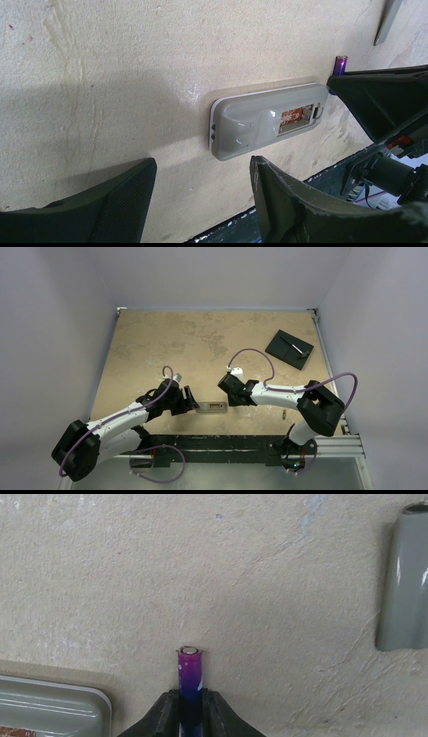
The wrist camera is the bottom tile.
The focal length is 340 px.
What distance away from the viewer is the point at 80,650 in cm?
14.4

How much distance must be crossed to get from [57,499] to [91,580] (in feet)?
0.108

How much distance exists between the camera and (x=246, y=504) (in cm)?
13.1

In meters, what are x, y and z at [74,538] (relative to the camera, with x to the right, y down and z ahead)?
(-0.056, -0.031, 0.132)

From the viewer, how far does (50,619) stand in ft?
0.459

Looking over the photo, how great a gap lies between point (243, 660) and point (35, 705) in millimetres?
88

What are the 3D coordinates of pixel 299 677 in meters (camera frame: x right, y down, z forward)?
(0.038, 0.027, 0.150)

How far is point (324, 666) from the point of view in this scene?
0.149m

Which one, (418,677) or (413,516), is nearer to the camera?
(413,516)

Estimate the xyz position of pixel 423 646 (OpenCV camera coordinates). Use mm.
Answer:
(88, 13, 145)

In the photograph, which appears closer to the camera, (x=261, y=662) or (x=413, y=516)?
(x=413, y=516)

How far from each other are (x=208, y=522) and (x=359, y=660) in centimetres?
8.8

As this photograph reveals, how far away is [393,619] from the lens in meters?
0.141

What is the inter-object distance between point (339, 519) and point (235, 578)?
0.045m

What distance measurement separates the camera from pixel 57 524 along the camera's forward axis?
13.0 centimetres

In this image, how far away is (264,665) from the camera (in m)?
0.148

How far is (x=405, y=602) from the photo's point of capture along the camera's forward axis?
5.44 inches

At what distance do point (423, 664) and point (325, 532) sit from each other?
7.4 centimetres

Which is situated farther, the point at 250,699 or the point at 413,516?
the point at 250,699

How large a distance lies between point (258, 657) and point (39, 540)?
102mm

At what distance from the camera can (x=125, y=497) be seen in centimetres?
12.9
